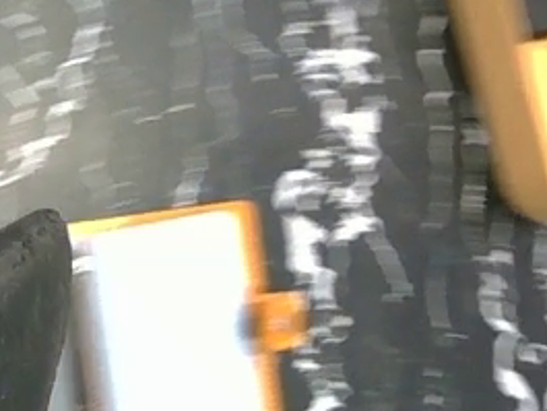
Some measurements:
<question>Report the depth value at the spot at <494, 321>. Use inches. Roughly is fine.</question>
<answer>19</answer>
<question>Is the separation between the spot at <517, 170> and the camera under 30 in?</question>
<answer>yes</answer>
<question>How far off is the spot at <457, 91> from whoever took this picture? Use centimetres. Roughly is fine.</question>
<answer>49</answer>
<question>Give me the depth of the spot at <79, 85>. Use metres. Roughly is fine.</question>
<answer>0.36</answer>
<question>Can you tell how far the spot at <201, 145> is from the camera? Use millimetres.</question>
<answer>388</answer>
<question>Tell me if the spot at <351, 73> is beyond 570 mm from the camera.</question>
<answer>no</answer>
